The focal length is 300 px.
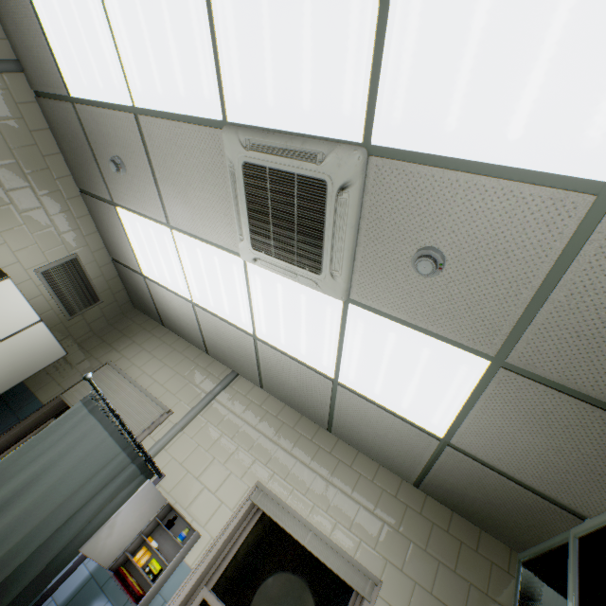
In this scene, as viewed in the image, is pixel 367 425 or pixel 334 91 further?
pixel 367 425

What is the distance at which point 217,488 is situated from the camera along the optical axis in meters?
3.05

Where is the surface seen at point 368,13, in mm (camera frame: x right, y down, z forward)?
(272, -1194, 1251)

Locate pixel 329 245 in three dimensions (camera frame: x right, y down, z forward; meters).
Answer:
(0.17, -0.36, 1.93)

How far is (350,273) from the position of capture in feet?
6.63

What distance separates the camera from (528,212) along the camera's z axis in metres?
1.30

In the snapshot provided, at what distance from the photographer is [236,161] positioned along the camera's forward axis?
1.99m

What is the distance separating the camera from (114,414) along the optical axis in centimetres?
205

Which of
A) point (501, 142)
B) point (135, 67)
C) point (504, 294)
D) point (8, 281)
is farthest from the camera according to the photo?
point (8, 281)

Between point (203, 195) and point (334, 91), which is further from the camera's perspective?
point (203, 195)

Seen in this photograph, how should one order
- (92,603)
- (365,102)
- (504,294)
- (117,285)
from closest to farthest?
1. (365,102)
2. (504,294)
3. (92,603)
4. (117,285)

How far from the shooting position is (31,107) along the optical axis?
3201 millimetres

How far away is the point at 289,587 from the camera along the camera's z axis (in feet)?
8.63

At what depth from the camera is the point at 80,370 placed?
4.14m

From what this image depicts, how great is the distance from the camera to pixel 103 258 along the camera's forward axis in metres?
4.39

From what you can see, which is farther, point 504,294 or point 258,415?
point 258,415

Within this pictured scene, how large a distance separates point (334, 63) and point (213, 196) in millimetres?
1348

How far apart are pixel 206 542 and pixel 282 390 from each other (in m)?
1.54

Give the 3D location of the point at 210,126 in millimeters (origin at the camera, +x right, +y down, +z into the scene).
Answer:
(-630, -1204, 2066)

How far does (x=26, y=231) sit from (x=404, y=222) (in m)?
4.26

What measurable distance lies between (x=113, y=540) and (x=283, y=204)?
2933mm

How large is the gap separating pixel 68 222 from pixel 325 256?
12.2ft

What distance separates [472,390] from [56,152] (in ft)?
15.9
